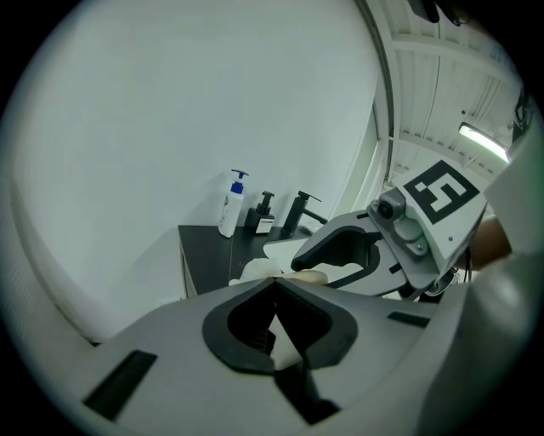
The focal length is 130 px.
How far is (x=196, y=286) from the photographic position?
0.530 ft

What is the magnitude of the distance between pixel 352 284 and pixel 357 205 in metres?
2.861

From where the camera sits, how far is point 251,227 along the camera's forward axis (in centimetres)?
41.6

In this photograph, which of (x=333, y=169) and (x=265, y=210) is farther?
(x=333, y=169)

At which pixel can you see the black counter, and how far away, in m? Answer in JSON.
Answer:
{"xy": [213, 248], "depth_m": 0.265}

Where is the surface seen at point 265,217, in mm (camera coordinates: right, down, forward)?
(-24, 4, 403)

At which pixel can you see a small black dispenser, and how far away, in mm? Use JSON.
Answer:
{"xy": [264, 214], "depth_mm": 413}

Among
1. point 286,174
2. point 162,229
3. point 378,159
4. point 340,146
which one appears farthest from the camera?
point 378,159

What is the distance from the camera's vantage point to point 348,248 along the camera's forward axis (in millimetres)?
147

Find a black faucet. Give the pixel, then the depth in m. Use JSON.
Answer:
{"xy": [299, 212], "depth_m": 0.514}

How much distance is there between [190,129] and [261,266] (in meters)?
0.320

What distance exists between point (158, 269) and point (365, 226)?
0.499 m

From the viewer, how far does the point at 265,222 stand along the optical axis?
0.410 m

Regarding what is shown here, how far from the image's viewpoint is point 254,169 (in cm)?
38.1

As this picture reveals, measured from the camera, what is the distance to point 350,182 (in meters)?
1.636

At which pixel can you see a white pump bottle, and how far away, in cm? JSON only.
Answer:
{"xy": [231, 205], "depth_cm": 30.7}

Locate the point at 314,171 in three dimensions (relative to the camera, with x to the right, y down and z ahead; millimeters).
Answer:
(199, -219, 590)

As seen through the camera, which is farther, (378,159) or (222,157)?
(378,159)

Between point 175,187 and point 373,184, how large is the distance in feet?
11.382

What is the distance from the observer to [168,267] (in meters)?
0.313

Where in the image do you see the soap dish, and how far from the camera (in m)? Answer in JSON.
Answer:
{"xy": [256, 272], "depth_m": 0.176}

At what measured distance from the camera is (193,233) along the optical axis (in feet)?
0.921
